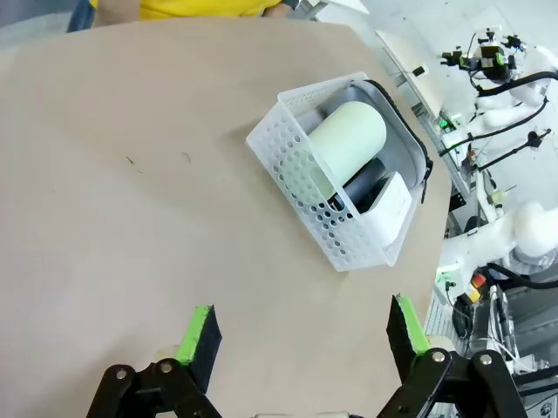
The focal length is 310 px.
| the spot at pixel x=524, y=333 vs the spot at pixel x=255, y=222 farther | spot at pixel x=524, y=333 |
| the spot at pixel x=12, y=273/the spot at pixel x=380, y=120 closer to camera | spot at pixel x=12, y=273 |
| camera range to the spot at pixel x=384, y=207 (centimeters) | 35.6 |
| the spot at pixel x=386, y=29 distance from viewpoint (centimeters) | 285.2 |
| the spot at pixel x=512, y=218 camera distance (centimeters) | 73.0 |
